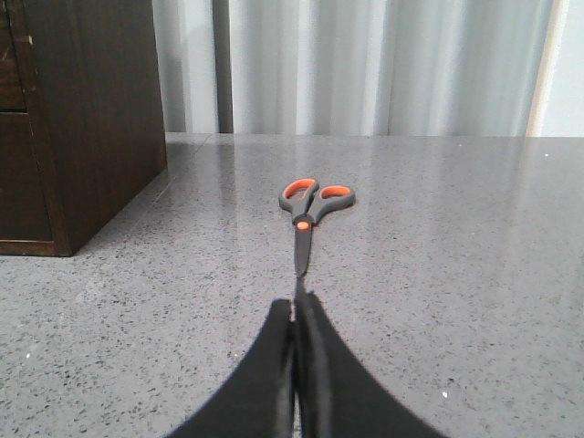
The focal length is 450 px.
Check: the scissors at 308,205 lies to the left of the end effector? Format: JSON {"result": false}
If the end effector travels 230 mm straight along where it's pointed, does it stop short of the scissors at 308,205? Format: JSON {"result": true}
